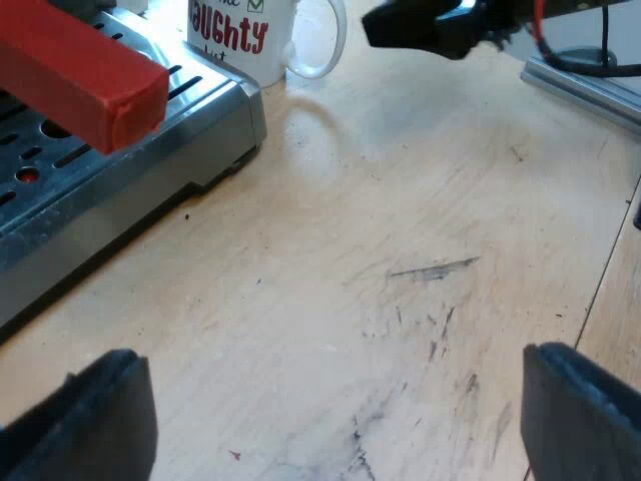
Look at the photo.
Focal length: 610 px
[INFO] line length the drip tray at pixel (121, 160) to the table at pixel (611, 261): 32.5 centimetres
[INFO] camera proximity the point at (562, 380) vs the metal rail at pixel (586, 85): the point at (562, 380)
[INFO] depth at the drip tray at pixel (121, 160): 31.5 centimetres
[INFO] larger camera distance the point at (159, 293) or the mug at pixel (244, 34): the mug at pixel (244, 34)
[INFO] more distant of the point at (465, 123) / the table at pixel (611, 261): the point at (465, 123)
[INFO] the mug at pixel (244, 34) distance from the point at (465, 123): 19.1 centimetres
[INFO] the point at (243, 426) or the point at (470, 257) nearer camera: the point at (243, 426)
